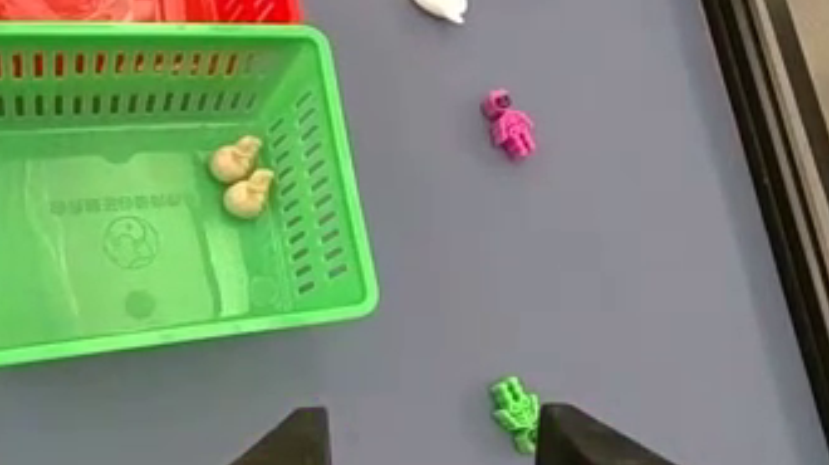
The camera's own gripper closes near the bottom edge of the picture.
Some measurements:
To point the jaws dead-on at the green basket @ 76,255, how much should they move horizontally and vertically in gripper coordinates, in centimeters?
left 11.8, down 3.1
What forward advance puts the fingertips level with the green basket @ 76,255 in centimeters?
20.8
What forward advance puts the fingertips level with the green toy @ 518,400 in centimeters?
23.1
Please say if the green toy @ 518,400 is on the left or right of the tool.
right
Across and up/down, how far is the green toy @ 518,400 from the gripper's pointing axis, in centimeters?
right 6.2, down 10.4
